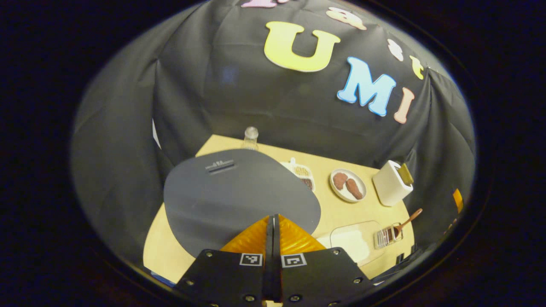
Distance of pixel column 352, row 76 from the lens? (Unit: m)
0.463 m
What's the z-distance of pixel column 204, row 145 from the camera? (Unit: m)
0.633 m
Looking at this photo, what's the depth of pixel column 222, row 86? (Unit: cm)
52.9 cm
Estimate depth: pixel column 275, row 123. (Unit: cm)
66.0 cm
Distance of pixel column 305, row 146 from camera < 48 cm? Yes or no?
no
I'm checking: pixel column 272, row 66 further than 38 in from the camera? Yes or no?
no
